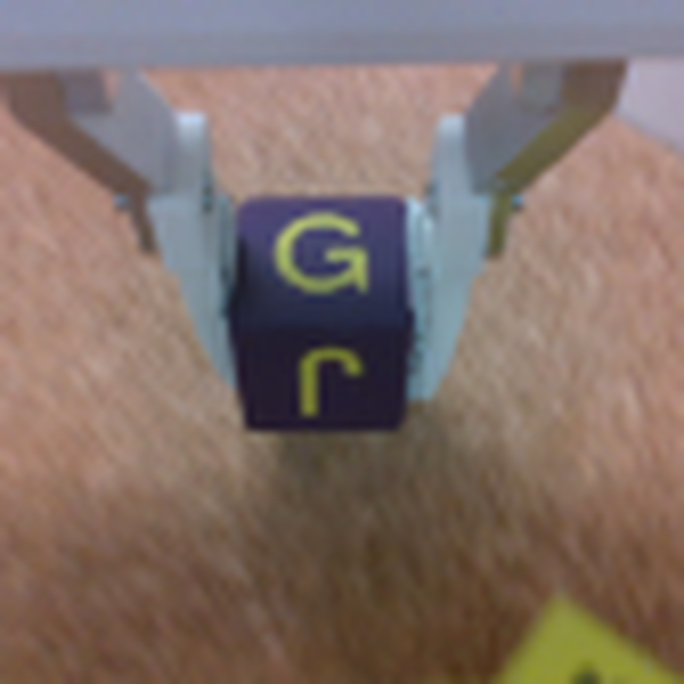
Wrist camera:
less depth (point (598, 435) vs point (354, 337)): Point (354, 337)
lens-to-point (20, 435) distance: 8.1 inches
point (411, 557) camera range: 7.3 inches
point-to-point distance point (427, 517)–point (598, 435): 1.8 inches
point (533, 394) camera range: 8.3 inches
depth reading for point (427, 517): 7.6 inches
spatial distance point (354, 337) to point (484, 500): 2.2 inches
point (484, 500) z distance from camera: 7.6 inches
